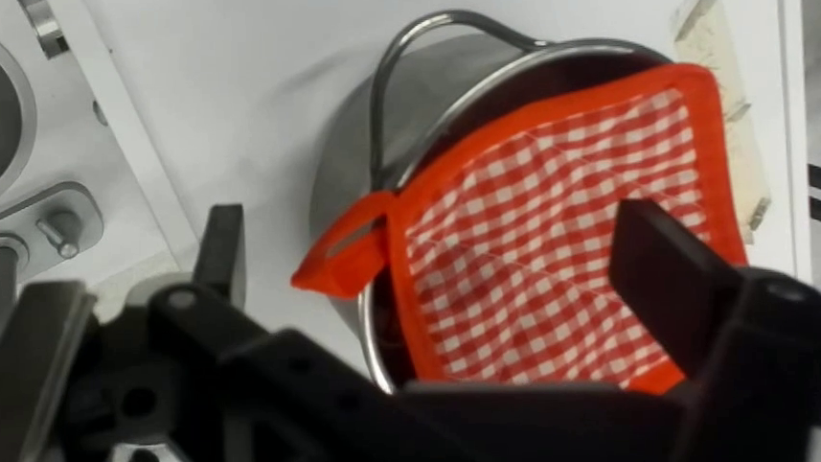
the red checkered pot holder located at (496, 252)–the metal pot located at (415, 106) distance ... 4.6 centimeters
